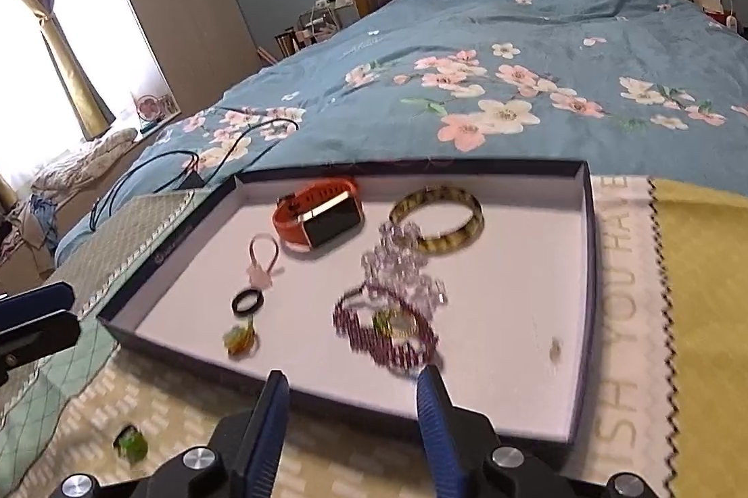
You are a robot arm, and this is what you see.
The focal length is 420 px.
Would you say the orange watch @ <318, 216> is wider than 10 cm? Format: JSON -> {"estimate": false}
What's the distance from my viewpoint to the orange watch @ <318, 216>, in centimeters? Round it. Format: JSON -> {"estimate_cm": 28}
